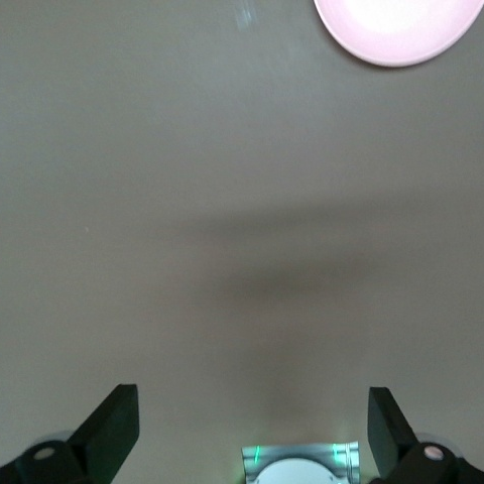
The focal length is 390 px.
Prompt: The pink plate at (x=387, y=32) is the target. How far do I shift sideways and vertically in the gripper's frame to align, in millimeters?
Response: right: 134 millimeters, then up: 282 millimeters

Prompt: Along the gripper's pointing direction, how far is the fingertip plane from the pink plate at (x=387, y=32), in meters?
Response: 0.31 meters

